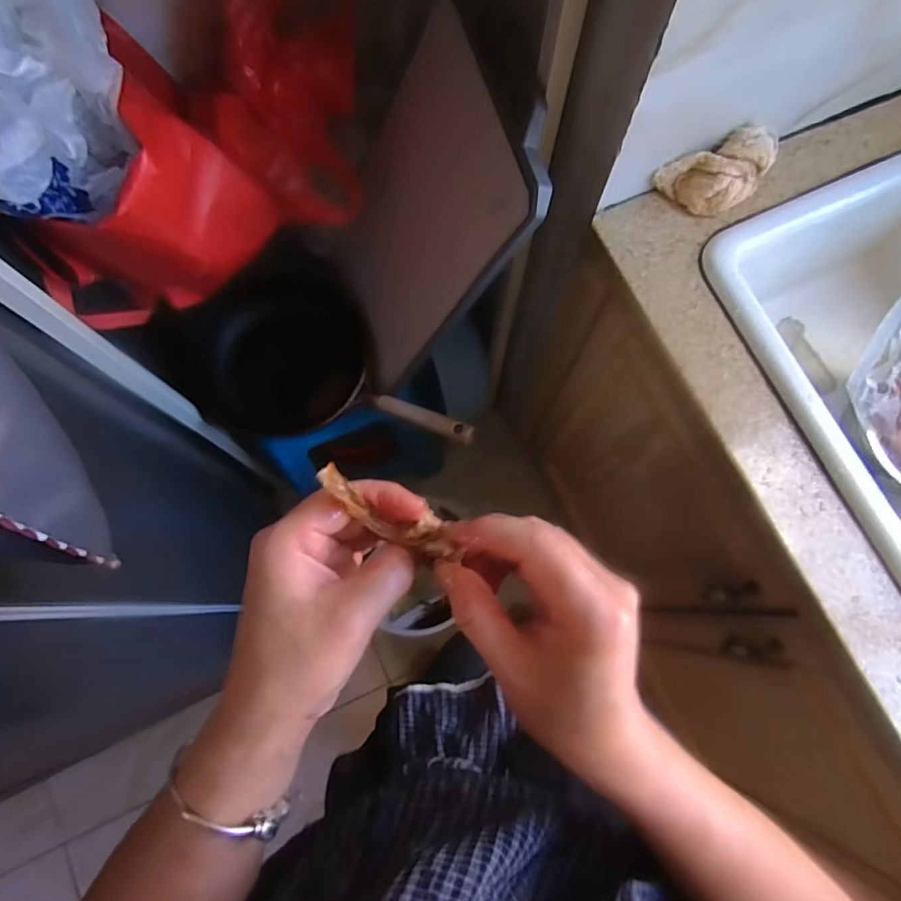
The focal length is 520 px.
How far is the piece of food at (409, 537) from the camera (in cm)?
22.8
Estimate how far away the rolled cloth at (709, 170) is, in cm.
58.1
